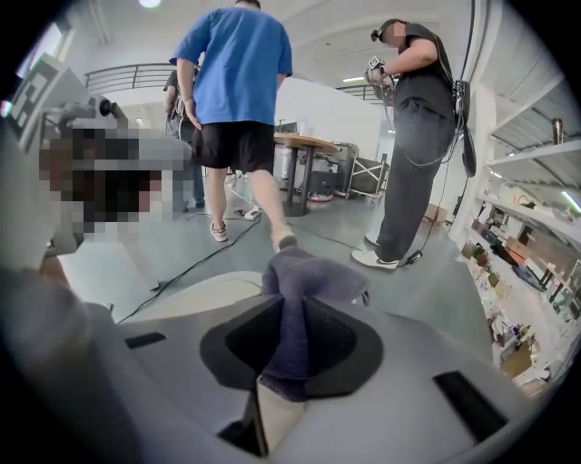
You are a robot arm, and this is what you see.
What distance is there between the spot at (328, 103) and the spot at (227, 188)? Give it in metres. Tell me briefly.
Around 3.28 meters, point to point.
Which is at less depth: the spot at (227, 188) or the spot at (211, 266)? Tell me briefly.
the spot at (211, 266)
Find the depth of the spot at (313, 203). Give it in metres. Tell me briefly.
Somewhere near 1.96 meters.
I wonder if the spot at (359, 161) is further away from the camera than the spot at (243, 117). Yes or no?
yes
Distance of the spot at (328, 103) from the lens? Give it in metres. Tell me briefly.
About 2.75 meters.
